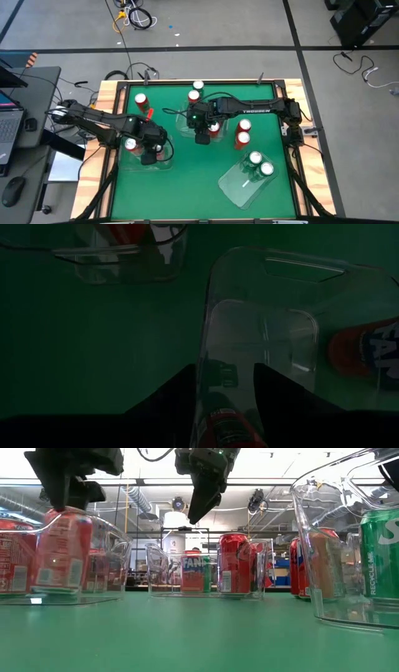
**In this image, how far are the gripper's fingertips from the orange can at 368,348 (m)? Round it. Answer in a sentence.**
The fingertips are 0.19 m from the orange can at 368,348.

